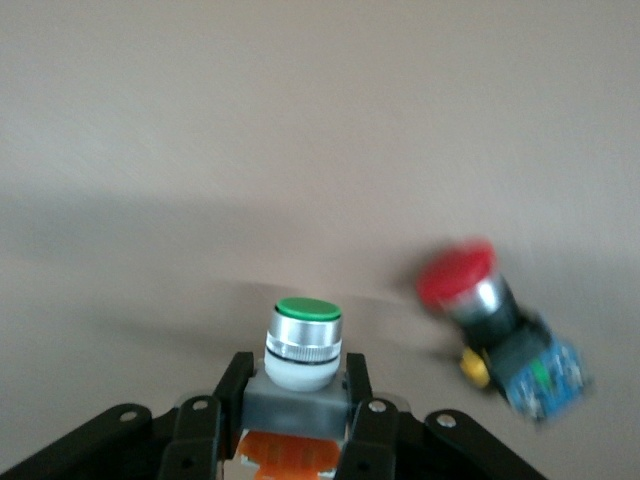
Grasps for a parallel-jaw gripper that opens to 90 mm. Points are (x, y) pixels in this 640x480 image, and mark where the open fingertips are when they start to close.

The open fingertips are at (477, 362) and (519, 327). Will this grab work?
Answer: No

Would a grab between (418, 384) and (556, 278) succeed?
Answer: Yes

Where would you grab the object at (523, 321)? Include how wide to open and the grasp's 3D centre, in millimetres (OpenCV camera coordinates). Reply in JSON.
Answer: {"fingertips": [[433, 370], [536, 287]], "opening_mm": 62, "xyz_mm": [76, 40, 182]}

